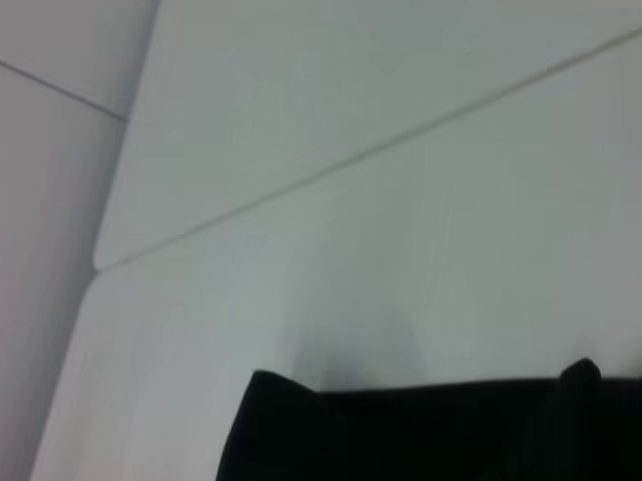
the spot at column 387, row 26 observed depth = 21.7 inches
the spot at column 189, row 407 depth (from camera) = 23.2 inches
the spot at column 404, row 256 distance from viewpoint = 17.9 inches
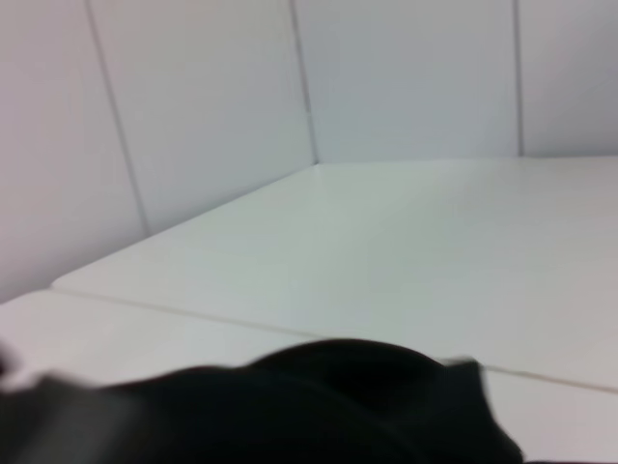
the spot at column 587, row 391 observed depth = 13.6 inches
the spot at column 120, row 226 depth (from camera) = 34.0 inches
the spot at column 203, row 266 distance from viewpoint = 27.5 inches
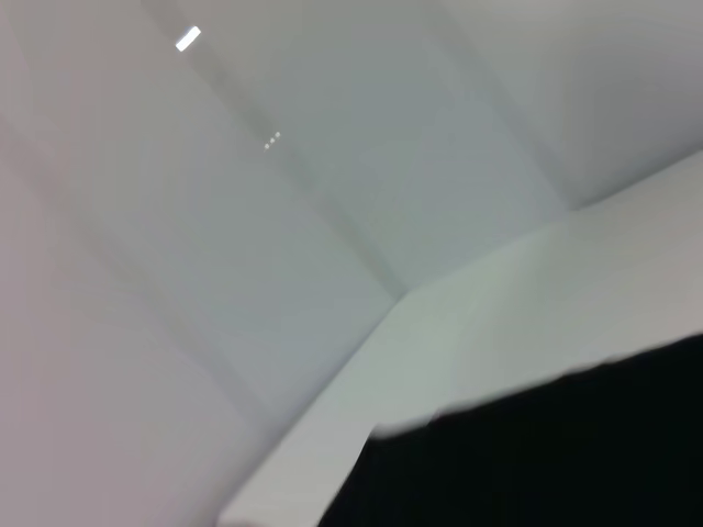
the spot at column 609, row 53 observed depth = 33.4 inches
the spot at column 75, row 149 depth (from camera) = 39.8 inches
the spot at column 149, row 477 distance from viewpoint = 35.5 inches
